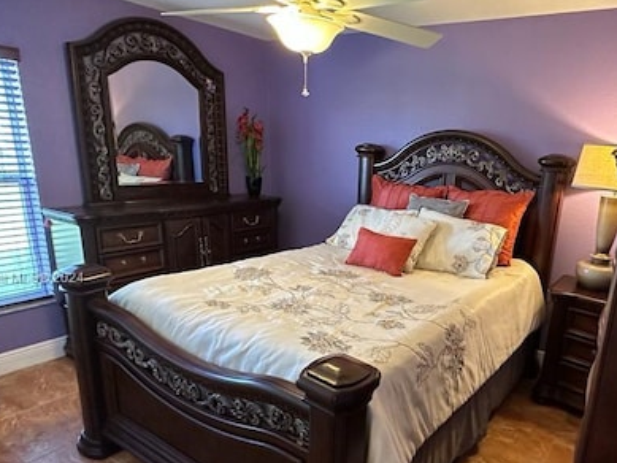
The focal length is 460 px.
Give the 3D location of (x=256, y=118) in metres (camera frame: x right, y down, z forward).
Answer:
(-0.42, -0.99, 4.37)

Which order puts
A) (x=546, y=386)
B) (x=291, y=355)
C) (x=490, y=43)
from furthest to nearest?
(x=490, y=43) > (x=546, y=386) > (x=291, y=355)

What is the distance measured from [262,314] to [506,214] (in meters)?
1.70

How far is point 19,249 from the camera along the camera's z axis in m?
3.22

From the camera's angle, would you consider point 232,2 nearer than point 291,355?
No

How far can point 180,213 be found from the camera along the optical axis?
3479mm

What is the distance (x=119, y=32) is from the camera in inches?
136

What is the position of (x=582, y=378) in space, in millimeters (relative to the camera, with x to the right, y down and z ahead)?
(1538, 821, 2280)

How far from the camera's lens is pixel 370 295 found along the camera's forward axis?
213 centimetres

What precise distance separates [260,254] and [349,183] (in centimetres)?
99

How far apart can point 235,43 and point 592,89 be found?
2857 millimetres

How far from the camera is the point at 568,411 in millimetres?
2356

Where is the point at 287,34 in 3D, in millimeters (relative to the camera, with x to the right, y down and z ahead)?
(-62, -791, 1996)

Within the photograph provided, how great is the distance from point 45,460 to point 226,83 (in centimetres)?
302

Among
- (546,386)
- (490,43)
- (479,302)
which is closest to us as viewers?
(479,302)

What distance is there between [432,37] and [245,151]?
2405 mm

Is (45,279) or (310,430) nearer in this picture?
(310,430)

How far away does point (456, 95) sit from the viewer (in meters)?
3.22

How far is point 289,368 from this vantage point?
1.45 metres

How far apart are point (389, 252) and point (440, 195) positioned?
74cm

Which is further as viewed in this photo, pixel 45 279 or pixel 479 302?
pixel 45 279

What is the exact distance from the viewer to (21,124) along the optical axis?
3.16 m

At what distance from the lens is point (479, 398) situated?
2011 mm
